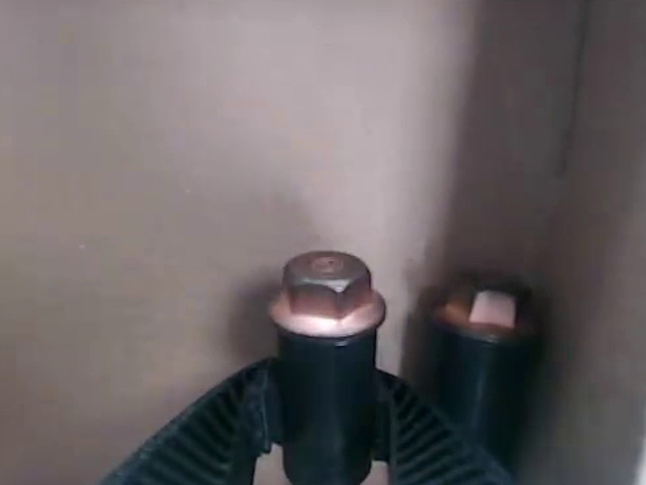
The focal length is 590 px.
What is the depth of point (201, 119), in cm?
12.8
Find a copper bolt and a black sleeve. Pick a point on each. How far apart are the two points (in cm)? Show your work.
Copper bolt: pixel (327, 296), depth: about 10.8 cm
Black sleeve: pixel (327, 423), depth: about 12.0 cm
Difference across the image: about 2.6 cm
Depth difference = 12.0 - 10.8 = 1.2 cm
Total distance = sqrt(difference across the image^2 + depth difference^2) = sqrt(2.6^2 + 1.2^2) = 2.9 cm
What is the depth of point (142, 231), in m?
0.134
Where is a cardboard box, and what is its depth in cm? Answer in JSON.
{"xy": [110, 178], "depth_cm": 13.2}
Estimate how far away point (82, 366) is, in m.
0.141
